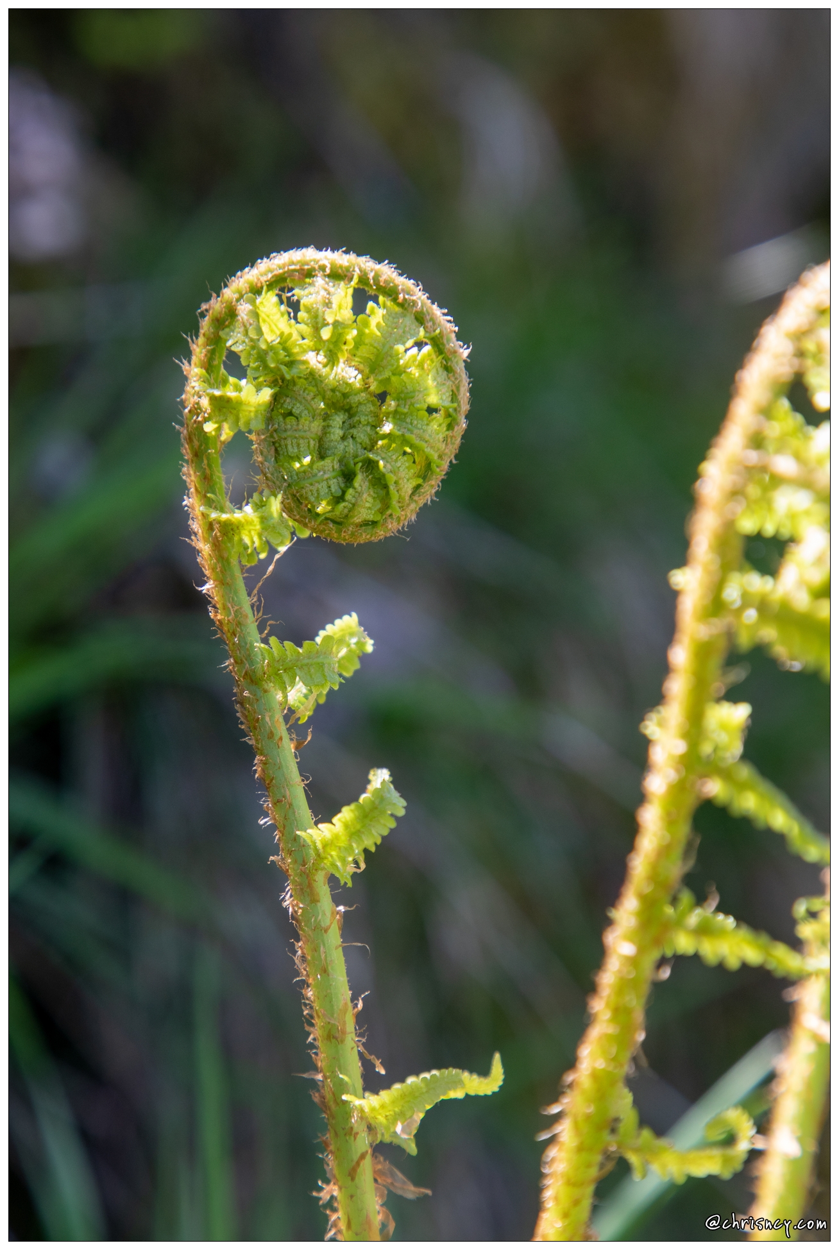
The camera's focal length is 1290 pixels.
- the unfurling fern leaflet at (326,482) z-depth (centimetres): 14.8
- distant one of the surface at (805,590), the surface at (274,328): surface at (805,590)
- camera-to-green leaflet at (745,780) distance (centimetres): 16.9
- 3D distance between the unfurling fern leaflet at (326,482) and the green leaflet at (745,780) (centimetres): 6.8
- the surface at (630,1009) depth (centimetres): 15.8
